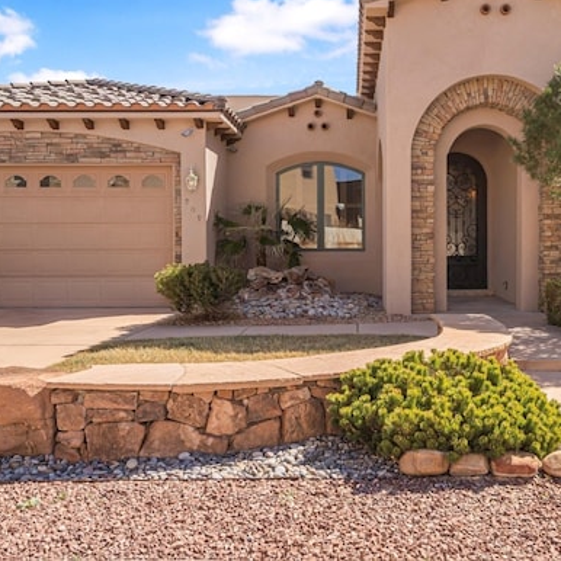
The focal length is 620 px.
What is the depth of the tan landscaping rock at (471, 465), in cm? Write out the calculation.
Edge pixels: (449, 466), (489, 466)
True size ~ 27.0 cm
Apparent size = 489 - 449 = 40 px
Distance = focal length * true size / apparent size = 620 * 27.0 / 40 = 418.5 cm
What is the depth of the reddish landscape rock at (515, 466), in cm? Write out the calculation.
Edge pixels: (489, 465), (541, 465)
True size ~ 34.9 cm
Apparent size = 541 - 489 = 52 px
Distance = focal length * true size / apparent size = 620 * 34.9 / 52 = 416.1 cm
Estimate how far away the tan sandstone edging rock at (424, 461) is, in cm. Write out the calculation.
Edge pixels: (398, 463), (450, 463)
True size ~ 35.6 cm
Apparent size = 450 - 398 = 52 px
Distance = focal length * true size / apparent size = 620 * 35.6 / 52 = 424.5 cm
